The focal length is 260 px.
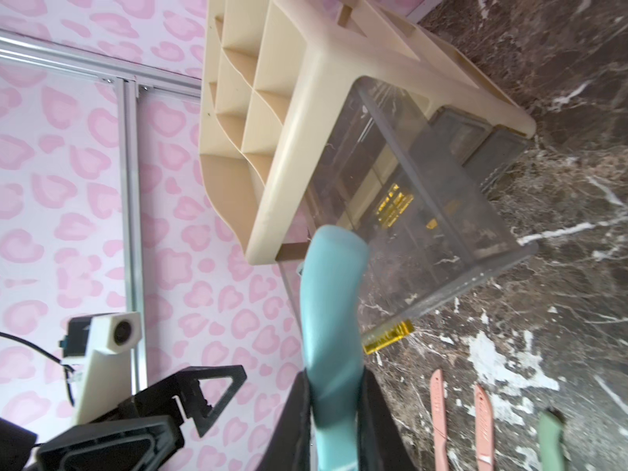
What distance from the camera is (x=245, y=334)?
70.0 centimetres

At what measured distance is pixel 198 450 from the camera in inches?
25.66

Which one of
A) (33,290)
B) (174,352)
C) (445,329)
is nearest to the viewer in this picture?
(445,329)

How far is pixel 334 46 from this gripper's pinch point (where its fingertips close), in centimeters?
14.7

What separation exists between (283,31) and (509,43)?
0.874 ft

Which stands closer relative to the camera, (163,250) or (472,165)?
(472,165)

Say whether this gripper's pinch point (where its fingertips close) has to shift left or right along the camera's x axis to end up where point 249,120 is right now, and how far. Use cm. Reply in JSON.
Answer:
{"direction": "left", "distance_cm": 5.7}

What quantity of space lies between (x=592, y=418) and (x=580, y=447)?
0.03 meters

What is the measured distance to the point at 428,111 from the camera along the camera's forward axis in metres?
0.18

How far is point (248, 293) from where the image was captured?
27.65 inches

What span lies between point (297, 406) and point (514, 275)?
1.003 feet

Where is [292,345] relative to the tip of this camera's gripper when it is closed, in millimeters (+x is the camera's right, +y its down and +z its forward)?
(-66, 243, 664)

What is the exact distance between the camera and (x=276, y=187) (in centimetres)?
19.9

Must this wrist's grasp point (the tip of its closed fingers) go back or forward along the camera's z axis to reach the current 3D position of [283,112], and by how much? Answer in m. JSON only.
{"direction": "forward", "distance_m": 0.095}

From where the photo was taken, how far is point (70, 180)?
0.55 metres

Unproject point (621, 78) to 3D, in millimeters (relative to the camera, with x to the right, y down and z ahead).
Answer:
(255, -121, 200)

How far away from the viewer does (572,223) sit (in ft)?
0.75

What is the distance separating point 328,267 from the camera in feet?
0.25

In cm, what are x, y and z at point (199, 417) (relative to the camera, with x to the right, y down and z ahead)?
(-11.4, 17.0, 27.2)

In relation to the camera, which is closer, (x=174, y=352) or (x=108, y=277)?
(x=108, y=277)

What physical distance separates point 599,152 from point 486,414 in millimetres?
287

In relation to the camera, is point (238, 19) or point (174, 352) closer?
point (238, 19)

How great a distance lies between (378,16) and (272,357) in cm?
72.6

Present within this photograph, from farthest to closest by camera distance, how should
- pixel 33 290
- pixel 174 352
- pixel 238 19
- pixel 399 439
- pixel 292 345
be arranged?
pixel 292 345
pixel 174 352
pixel 33 290
pixel 238 19
pixel 399 439

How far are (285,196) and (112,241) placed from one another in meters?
0.54

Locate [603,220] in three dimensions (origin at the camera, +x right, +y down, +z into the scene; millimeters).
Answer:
(253, -12, 212)

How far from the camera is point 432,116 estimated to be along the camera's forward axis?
18.7 cm
